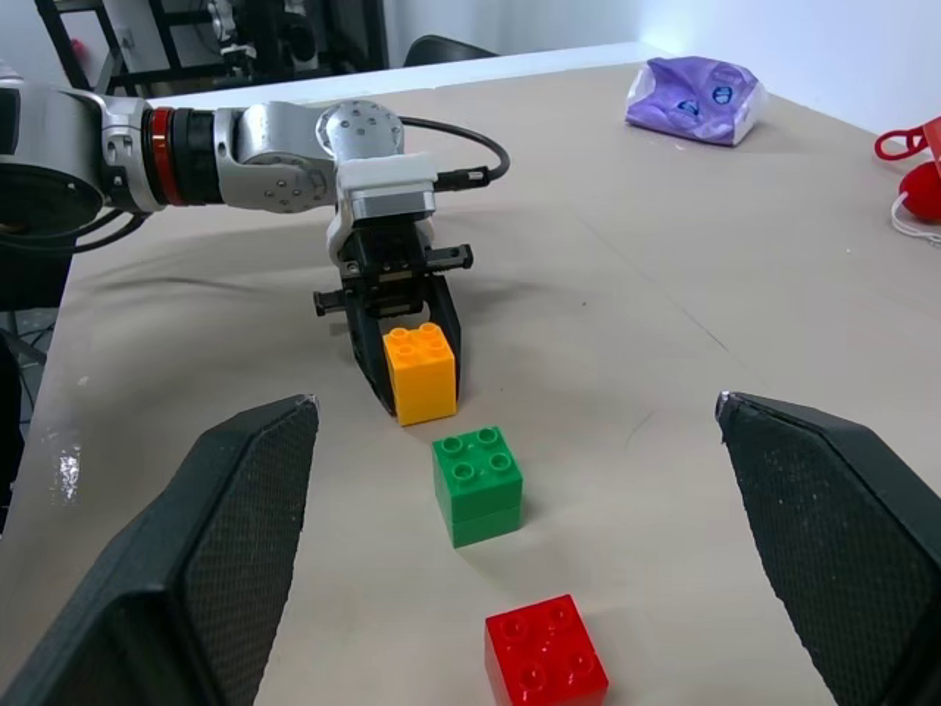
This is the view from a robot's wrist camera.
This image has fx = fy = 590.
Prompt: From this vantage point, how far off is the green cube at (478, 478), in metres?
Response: 0.228

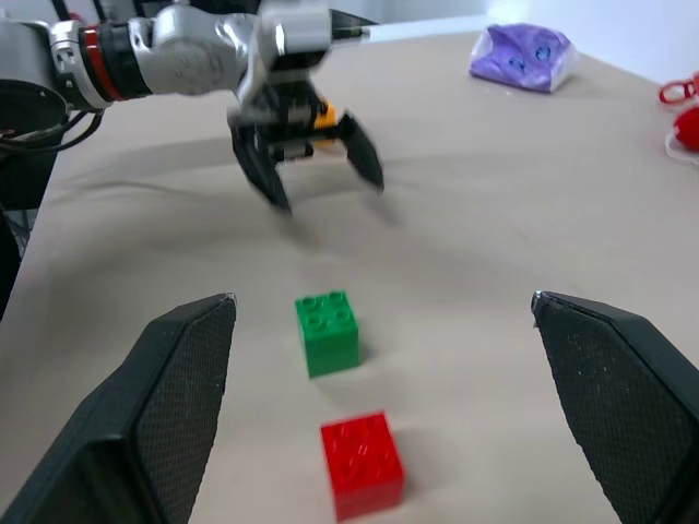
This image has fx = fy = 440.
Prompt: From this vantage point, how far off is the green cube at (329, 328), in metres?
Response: 0.233

